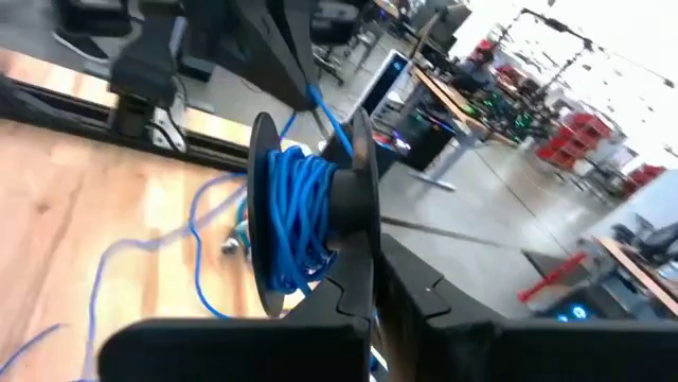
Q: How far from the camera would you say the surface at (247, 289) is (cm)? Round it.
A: 48 cm from the camera.
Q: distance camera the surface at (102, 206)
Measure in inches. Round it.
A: Depth: 18 in.
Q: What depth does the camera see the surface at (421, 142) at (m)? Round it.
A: The depth is 3.18 m.
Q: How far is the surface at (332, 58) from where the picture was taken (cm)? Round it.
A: 419 cm or so.
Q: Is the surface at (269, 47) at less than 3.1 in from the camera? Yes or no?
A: No
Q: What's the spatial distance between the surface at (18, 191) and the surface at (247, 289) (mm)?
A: approx 302 mm
